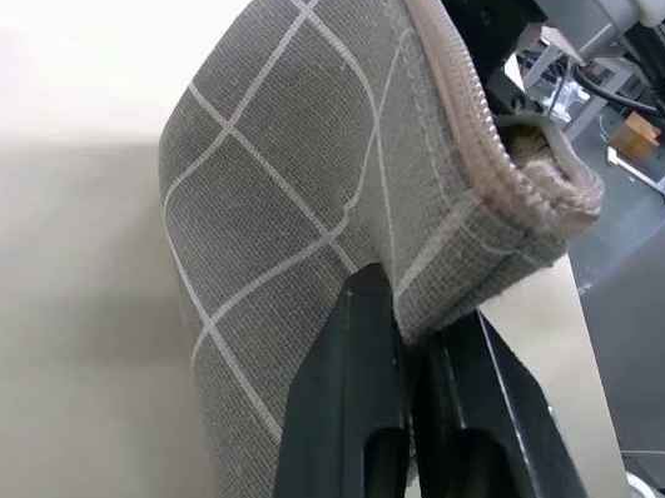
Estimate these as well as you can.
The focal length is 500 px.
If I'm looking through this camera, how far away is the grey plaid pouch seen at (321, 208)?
Roughly 0.118 m

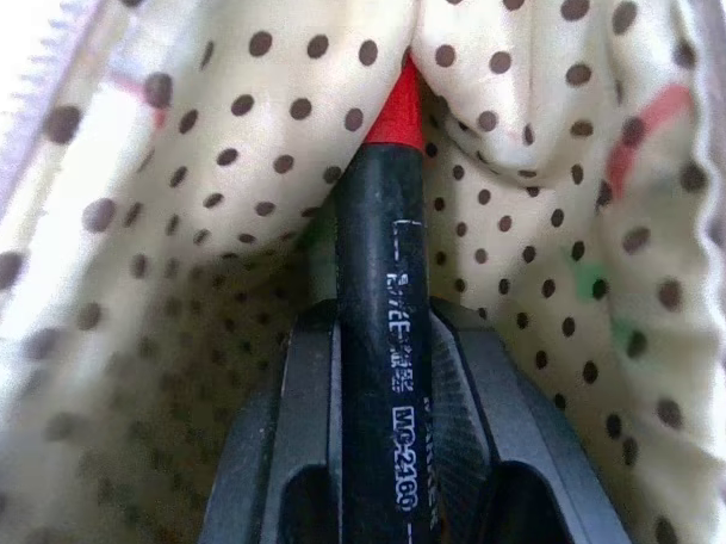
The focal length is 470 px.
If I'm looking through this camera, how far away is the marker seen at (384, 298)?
Roughly 0.082 m

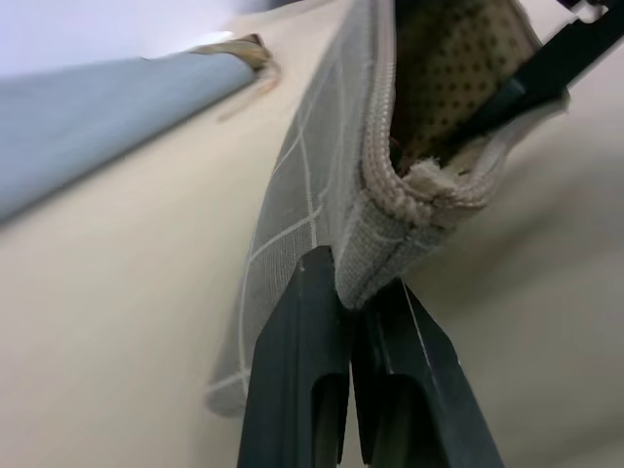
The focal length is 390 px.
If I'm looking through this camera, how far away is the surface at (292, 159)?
Roughly 0.158 m

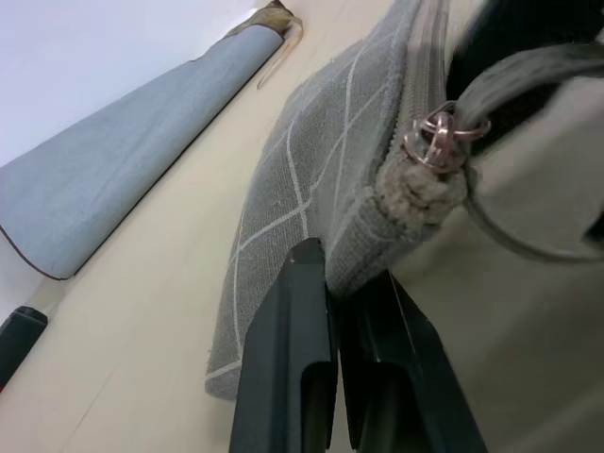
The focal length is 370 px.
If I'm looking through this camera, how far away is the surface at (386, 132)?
Roughly 0.073 m

